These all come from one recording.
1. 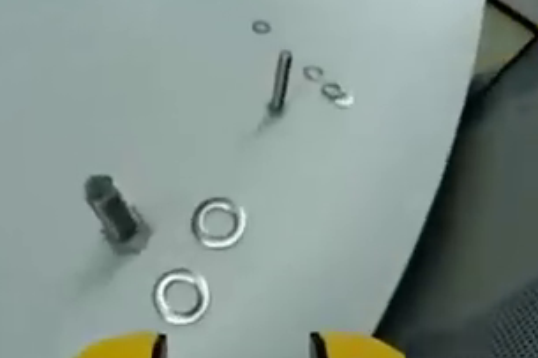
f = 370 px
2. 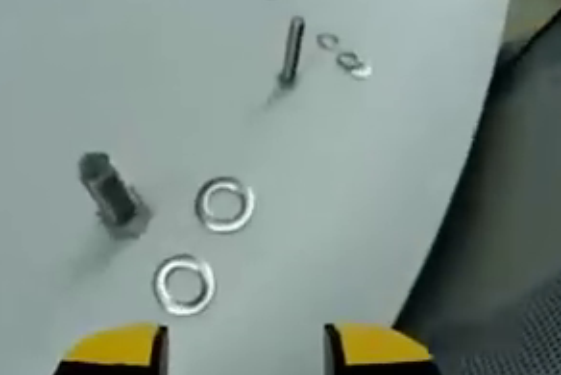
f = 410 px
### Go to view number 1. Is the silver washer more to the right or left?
Left.

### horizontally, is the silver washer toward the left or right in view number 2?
Left.

